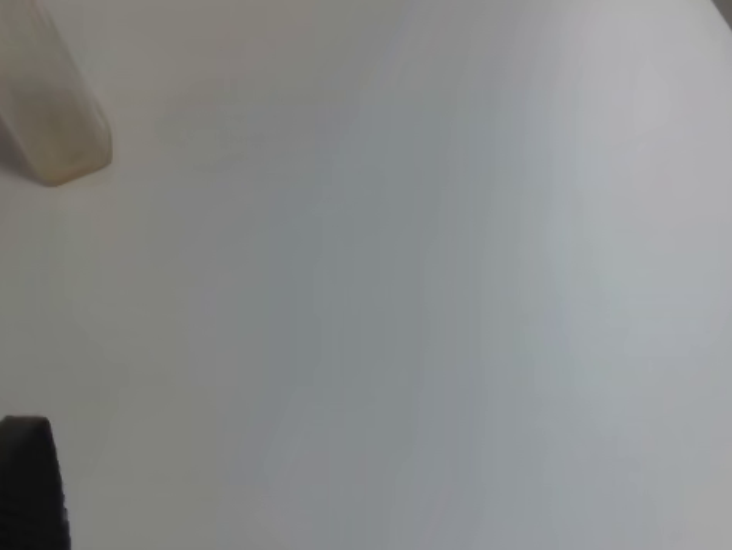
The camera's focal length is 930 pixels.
How long would a straight line from the surface at (343, 136) to the surface at (122, 348) be?

158 mm

In this image, is the surface at (691, 76) over 330 mm away from the camera?

yes

Between the surface at (405, 81) and the surface at (465, 320), what's the distance?

164 mm

Can you tell how far the surface at (712, 258) is from the camera?

410 mm

Compared with the surface at (343, 136), is the surface at (122, 348) closer to the camera?

yes

From where the camera stands, is the surface at (465, 320) or the surface at (405, 81) closer?

the surface at (465, 320)

What is the depth value of the surface at (553, 399)?

376 mm

